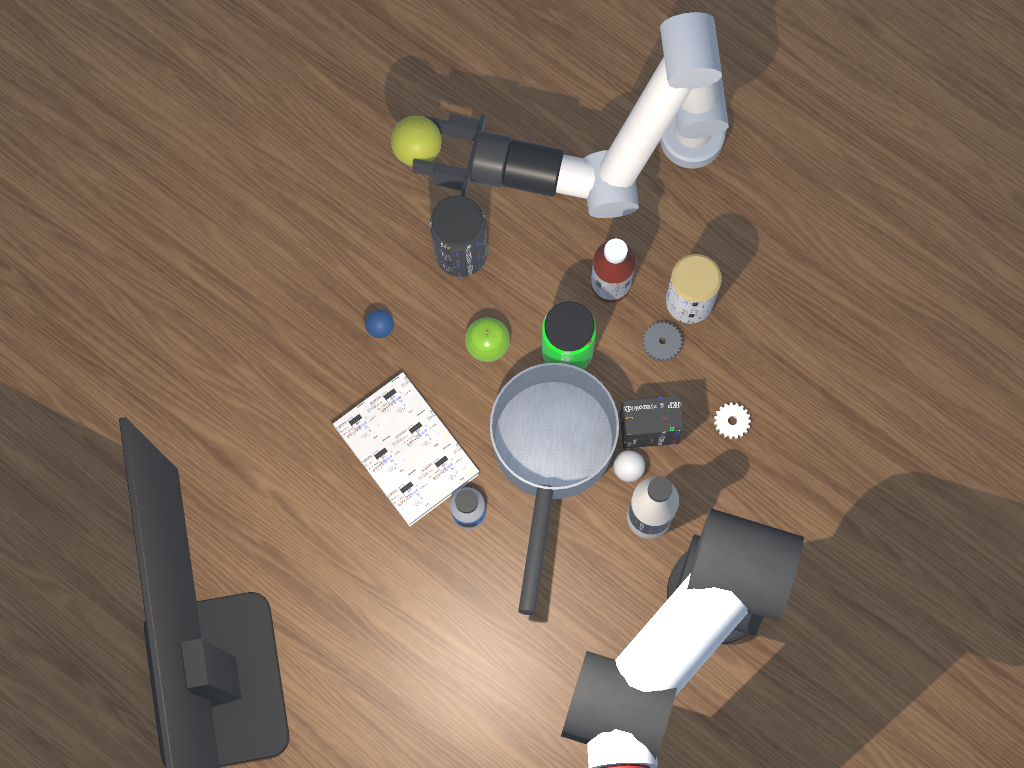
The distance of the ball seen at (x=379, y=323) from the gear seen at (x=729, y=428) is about 0.50 m.
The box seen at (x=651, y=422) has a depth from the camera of 2.55 m.
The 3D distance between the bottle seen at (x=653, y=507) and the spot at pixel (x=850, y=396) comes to 0.38 m.
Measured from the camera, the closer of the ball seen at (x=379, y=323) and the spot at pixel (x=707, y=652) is the spot at pixel (x=707, y=652).
